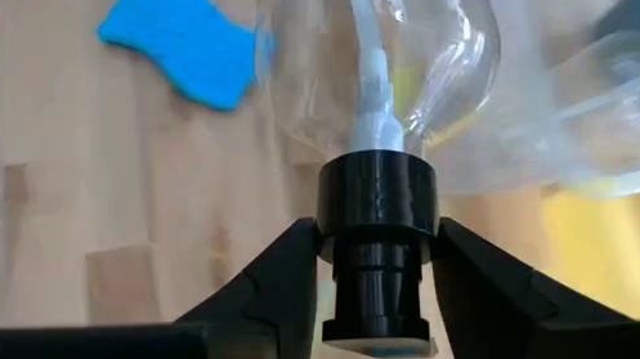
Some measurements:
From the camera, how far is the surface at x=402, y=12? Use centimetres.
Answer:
11
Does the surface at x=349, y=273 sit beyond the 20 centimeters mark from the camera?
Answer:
nope
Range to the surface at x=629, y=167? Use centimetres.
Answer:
36
